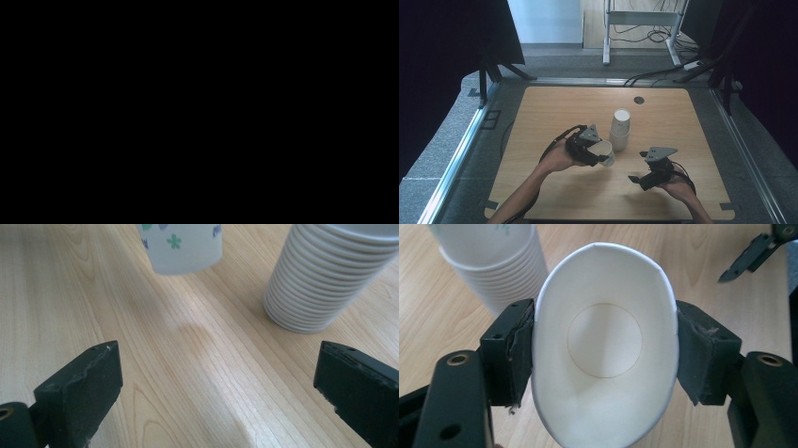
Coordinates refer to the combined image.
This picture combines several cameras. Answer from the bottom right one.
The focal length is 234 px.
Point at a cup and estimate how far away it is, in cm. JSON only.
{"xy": [605, 346], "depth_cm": 13.3}
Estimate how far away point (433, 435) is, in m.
0.048
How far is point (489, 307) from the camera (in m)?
0.213
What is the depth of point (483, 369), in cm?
7.1
